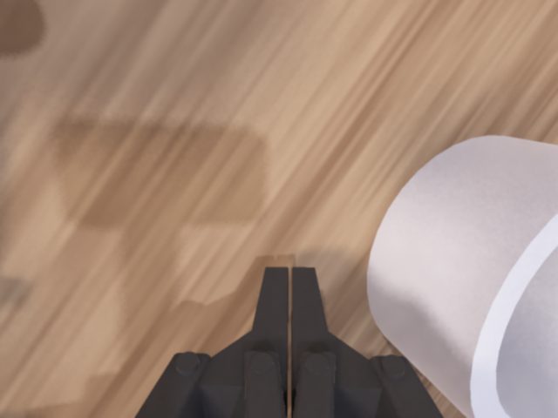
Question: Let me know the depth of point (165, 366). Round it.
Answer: 5 inches

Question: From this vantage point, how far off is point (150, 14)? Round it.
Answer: 4 inches

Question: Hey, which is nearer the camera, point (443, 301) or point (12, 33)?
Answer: Point (12, 33)

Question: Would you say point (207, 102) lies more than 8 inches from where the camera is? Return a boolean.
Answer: False

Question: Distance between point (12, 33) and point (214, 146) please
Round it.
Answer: 2 inches

